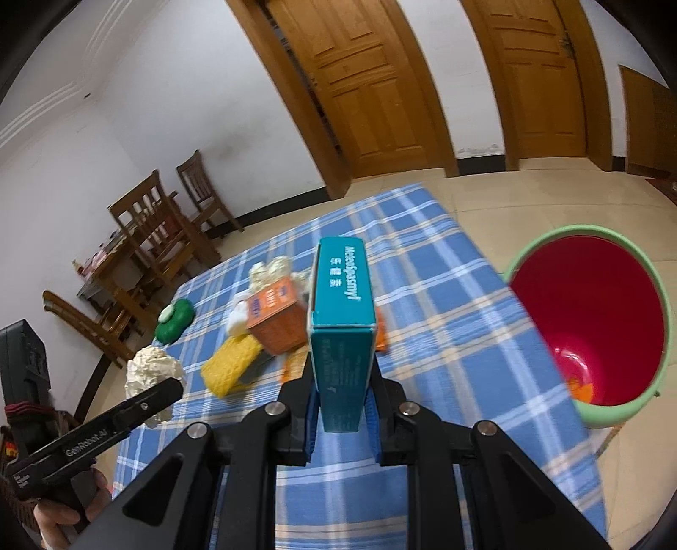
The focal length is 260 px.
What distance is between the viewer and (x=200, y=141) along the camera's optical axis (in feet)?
5.66

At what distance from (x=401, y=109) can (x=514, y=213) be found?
3.561ft

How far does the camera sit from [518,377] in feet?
0.48

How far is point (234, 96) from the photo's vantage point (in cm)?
139.3

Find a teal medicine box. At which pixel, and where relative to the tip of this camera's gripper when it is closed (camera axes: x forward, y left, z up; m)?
(341, 334), offset (-0.059, 0.000, 0.025)

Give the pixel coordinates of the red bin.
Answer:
[592, 322]

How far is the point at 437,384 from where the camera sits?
0.17m

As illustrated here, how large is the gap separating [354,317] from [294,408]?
0.128ft

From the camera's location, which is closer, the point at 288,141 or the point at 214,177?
the point at 288,141

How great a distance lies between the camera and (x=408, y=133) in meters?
1.60

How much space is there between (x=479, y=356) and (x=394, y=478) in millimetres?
109

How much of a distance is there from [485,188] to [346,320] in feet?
5.37

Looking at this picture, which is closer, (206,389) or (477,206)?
(206,389)

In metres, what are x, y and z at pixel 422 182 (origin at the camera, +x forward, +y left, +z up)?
(1.621, -0.576, 0.776)

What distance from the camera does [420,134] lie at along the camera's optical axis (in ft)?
5.12

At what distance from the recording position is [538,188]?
1104 mm

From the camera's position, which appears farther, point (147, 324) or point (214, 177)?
point (214, 177)

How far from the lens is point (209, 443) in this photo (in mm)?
61

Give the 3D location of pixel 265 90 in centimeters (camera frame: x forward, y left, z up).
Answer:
(134.4, 51.4, 141.5)
